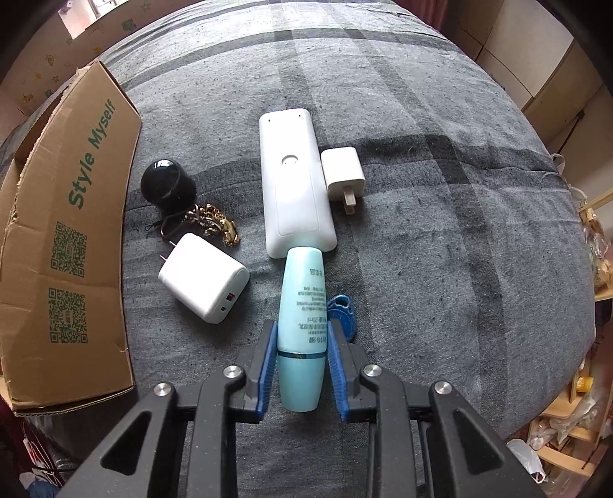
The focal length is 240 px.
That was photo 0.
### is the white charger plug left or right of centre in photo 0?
left

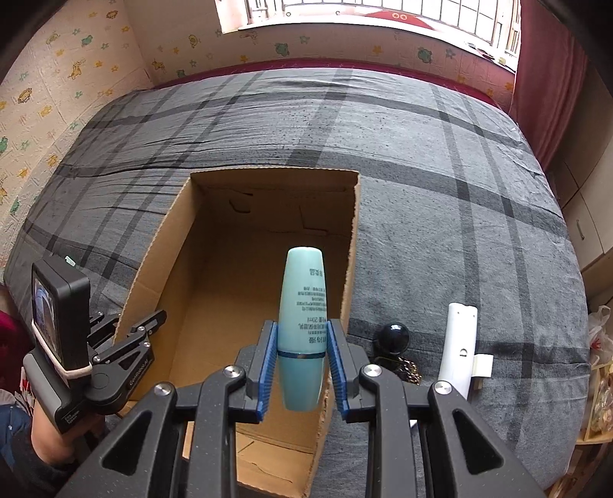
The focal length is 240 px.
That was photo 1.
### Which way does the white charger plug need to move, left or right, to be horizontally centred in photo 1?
left

